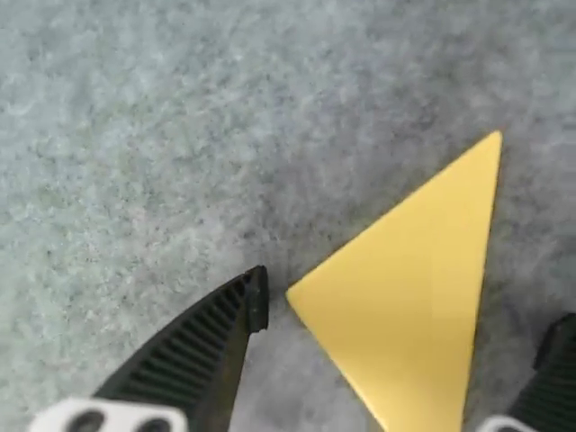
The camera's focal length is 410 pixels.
> What distance separates pixel (170, 345) from the camera (m)? Leave out the unit.
0.092
> What distance separates pixel (354, 184) from the camera (m)? Leave out the unit.
0.111
> What distance separates pixel (48, 41) from the camera (m)? Leave out the unit.
0.128
> What distance separates pixel (544, 386) from the camera (m)? Leave out the unit.
0.080
> What distance separates pixel (409, 337) from the camera (m)? Leave out the unit.
0.105
> What distance separates pixel (540, 342) from the camera (m)? Leave out the unit.
0.104
> what is distance between pixel (48, 41) and pixel (540, 342)
I need it in m. Leave out the unit.
0.165
> Is pixel (321, 220) more distant from the camera than 0.2 meters?
No.
